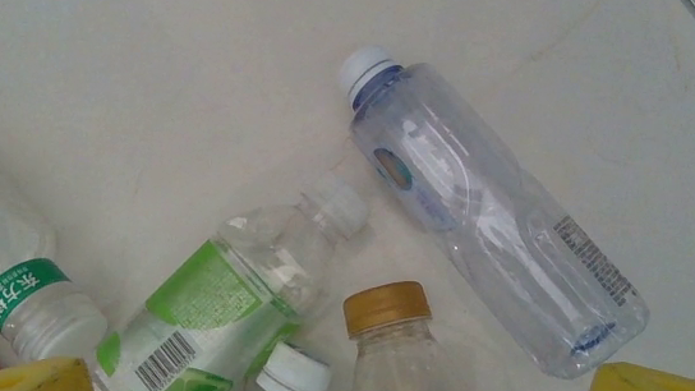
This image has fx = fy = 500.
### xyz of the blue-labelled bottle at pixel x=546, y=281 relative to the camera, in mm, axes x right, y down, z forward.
(90, 32, 210)

